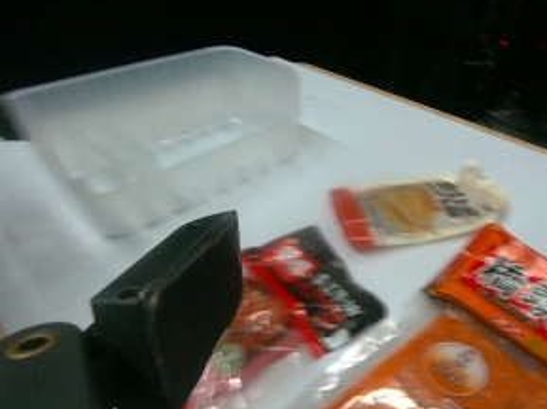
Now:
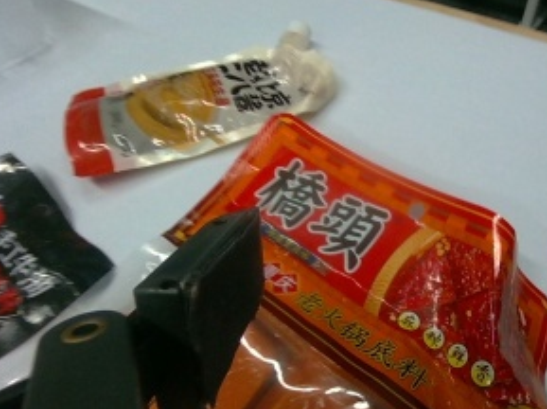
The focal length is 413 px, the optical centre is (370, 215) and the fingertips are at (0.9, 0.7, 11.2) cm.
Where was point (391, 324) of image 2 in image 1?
out of view
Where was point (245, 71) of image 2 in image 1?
[444, 189]
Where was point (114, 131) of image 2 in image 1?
[372, 219]
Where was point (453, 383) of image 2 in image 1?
out of view
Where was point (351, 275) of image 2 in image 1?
out of view
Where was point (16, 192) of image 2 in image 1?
[318, 249]
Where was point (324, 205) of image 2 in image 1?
[527, 286]
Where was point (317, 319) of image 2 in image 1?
[544, 355]
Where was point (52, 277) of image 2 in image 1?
[358, 306]
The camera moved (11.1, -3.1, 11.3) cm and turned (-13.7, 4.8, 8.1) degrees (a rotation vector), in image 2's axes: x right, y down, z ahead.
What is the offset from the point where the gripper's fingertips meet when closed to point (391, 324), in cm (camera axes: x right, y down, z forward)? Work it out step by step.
In image 1: out of view, so can't triangulate
Depth by eye ≈ 15.8 cm
Right of the camera = (x - centre x) × depth / focal length = (391 - 370) × 15.8 / 413 = 0.8 cm
Down from the camera = (y - centre y) × depth / focal length = (324 - 215) × 15.8 / 413 = 4.2 cm
Offset = (right, down, depth) - fingertips = (0.8, 4.2, 15.8) - (0.9, 0.7, 11.2) = (-0.1, 3.5, 4.6) cm
Between the fingers? no
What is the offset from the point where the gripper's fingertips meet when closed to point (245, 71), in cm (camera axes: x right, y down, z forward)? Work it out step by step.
In image 1: (444, 189)
Lens distortion: small
With the camera's turn undone = (444, 189) rotated by (13.7, -4.8, -8.1) degrees = (400, 79)
Disparity in x = 400 - 245 = 155 px
Pixels from centre = 400 - 370 = 30 px
Depth = (focal length × move right - pixels from centre × move ahead) / disparity = (413 × 11.1 - 30 × 11.3) / 155 = (4584.3 - 339) / 155 = 4245.3 / 155 = 27.4 cm
Right of the camera = (x - centre x) × depth / focal length = (245 - 370) × 27.4 / 413 = -8.3 cm
Down from the camera = (y - centre y) × depth / focal length = (71 - 215) × 27.4 / 413 = -9.6 cm
Offset = (right, down, depth) - fingertips = (-8.3, -9.6, 27.4) - (0.9, 0.7, 11.2) = (-9.2, -10.3, 16.2) cm
Between the fingers? no
